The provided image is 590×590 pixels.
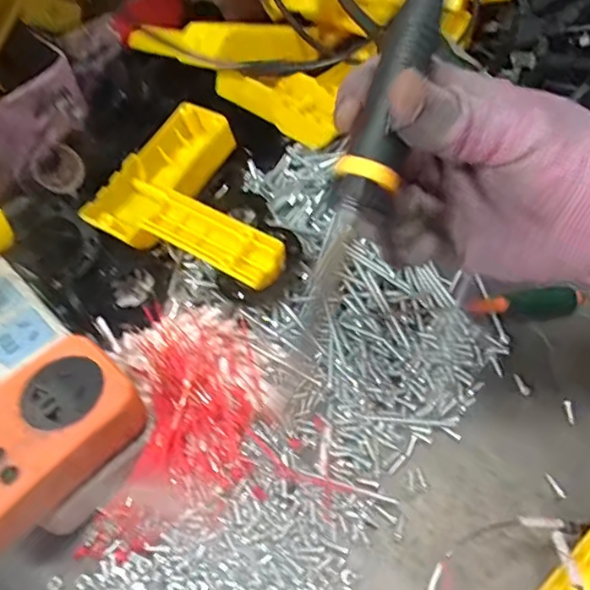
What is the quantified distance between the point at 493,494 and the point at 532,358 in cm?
9.0

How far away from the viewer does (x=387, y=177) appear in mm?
210

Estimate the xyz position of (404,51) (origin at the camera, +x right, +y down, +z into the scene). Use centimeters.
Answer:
(4.2, -9.5, 21.8)

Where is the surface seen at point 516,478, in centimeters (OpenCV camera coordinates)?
(12.3, 10.2, 31.2)

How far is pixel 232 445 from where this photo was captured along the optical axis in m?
0.314

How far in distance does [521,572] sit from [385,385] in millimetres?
120

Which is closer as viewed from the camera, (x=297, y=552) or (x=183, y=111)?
(x=297, y=552)

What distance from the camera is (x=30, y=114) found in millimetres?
447

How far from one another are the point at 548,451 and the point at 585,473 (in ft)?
0.070

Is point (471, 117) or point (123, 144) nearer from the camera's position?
point (471, 117)

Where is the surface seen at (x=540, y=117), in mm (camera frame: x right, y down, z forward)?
(94, -68, 215)

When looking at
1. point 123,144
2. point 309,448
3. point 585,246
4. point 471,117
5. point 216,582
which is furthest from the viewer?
point 123,144

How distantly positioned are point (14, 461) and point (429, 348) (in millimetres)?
241

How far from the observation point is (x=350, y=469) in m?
0.317

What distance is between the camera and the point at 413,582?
28.7cm

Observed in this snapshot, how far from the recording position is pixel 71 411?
0.915ft

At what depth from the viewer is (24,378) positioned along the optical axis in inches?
11.58

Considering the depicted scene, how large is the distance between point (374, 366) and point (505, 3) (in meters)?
0.364

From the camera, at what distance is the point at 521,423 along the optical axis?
12.92 inches

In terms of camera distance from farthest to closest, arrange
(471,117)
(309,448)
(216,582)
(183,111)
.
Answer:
1. (183,111)
2. (309,448)
3. (216,582)
4. (471,117)

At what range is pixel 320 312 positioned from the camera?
363 millimetres

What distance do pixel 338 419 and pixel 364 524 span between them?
0.060 meters

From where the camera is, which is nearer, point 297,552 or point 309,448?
point 297,552
